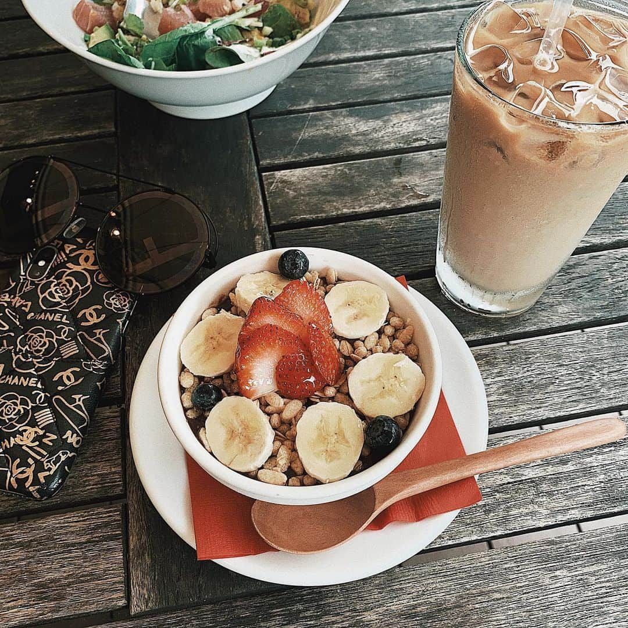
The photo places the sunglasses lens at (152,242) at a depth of 537 mm.
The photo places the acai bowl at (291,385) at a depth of 449 mm.
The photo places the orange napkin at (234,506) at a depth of 443 mm.
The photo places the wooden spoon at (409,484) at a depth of 438 mm.
